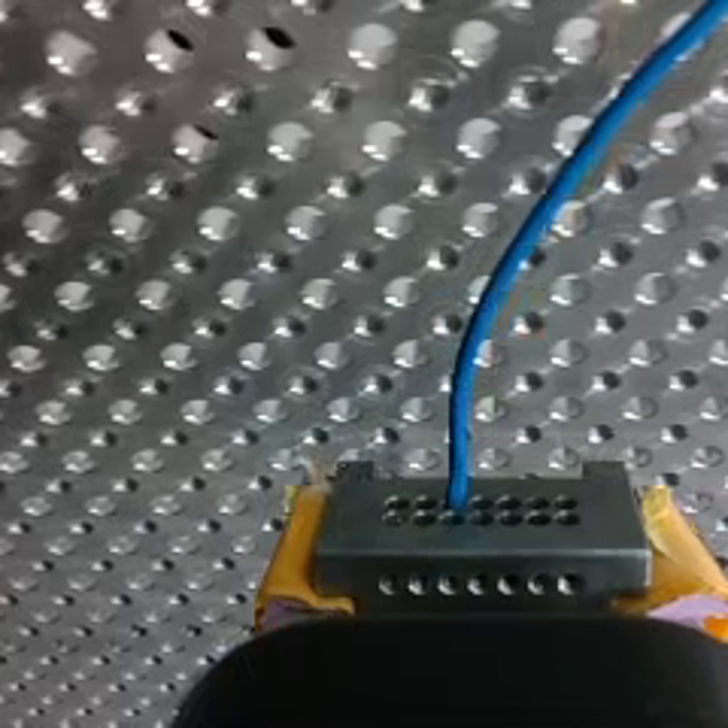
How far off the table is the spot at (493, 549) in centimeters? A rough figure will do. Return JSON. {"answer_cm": 11}
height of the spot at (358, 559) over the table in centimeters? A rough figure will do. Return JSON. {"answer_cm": 11}
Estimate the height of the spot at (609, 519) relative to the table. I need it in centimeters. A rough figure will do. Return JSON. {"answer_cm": 10}
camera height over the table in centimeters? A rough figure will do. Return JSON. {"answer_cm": 18}
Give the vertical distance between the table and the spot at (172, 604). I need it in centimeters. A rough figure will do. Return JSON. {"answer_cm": 0}
